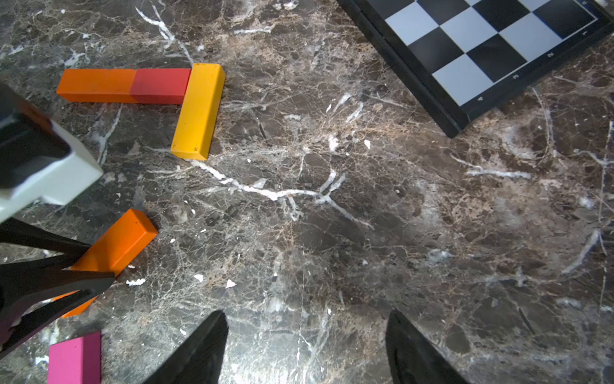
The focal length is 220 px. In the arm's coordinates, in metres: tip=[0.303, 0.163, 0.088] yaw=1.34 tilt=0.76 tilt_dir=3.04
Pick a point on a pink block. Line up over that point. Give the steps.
Pink block: pixel (74, 359)
Spot straight below the gripper: (317, 295)
Error right in the picture: about -0.186 m
Error up in the picture: about -0.044 m
Picture right, in the arm's axes = (cos(yaw), sin(yaw)) = (cos(1.34), sin(1.34)) = (0.229, 0.973)
Picture up, in the arm's axes = (-sin(yaw), cos(yaw)) = (-0.973, 0.229)
Move = error right * picture right + error up * picture up = -0.186 * (0.229, 0.973) + (-0.044) * (-0.973, 0.229) = (0.000, -0.191) m
Goal = tip + move = (0.303, 0.163) + (0.000, -0.191) = (0.303, -0.028) m
Distance to move = sqrt(0.000^2 + (-0.191)^2) = 0.191 m
Lined up before moving (within 0.02 m)? 0.191 >= 0.02, so no
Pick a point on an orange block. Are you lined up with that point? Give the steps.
Orange block: pixel (116, 247)
Spot straight below the gripper: (317, 295)
Error right in the picture: about -0.167 m
Error up in the picture: about 0.035 m
Picture right, in the arm's axes = (cos(yaw), sin(yaw)) = (cos(1.34), sin(1.34)) = (0.229, 0.973)
Picture up, in the arm's axes = (-sin(yaw), cos(yaw)) = (-0.973, 0.229)
Move = error right * picture right + error up * picture up = -0.167 * (0.229, 0.973) + 0.035 * (-0.973, 0.229) = (-0.072, -0.154) m
Goal = tip + move = (0.303, 0.163) + (-0.072, -0.154) = (0.231, 0.009) m
Distance to move = sqrt((-0.072)^2 + (-0.154)^2) = 0.170 m
Lined up (within 0.02 m)? 0.170 >= 0.02, so no
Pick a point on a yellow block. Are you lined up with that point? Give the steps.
Yellow block: pixel (198, 111)
Spot straight below the gripper: (317, 295)
Error right in the picture: about -0.108 m
Error up in the picture: about 0.151 m
Picture right, in the arm's axes = (cos(yaw), sin(yaw)) = (cos(1.34), sin(1.34)) = (0.229, 0.973)
Picture up, in the arm's axes = (-sin(yaw), cos(yaw)) = (-0.973, 0.229)
Move = error right * picture right + error up * picture up = -0.108 * (0.229, 0.973) + 0.151 * (-0.973, 0.229) = (-0.172, -0.071) m
Goal = tip + move = (0.303, 0.163) + (-0.172, -0.071) = (0.131, 0.092) m
Distance to move = sqrt((-0.172)^2 + (-0.071)^2) = 0.186 m
Lined up (within 0.02 m)? 0.186 >= 0.02, so no
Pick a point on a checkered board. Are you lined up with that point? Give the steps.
Checkered board: pixel (481, 50)
Spot straight below the gripper: (317, 295)
Error right in the picture: about 0.136 m
Error up in the picture: about 0.177 m
Picture right, in the arm's axes = (cos(yaw), sin(yaw)) = (cos(1.34), sin(1.34)) = (0.229, 0.973)
Picture up, in the arm's axes = (-sin(yaw), cos(yaw)) = (-0.973, 0.229)
Move = error right * picture right + error up * picture up = 0.136 * (0.229, 0.973) + 0.177 * (-0.973, 0.229) = (-0.141, 0.173) m
Goal = tip + move = (0.303, 0.163) + (-0.141, 0.173) = (0.162, 0.336) m
Distance to move = sqrt((-0.141)^2 + 0.173^2) = 0.223 m
Lined up (within 0.02 m)? 0.223 >= 0.02, so no
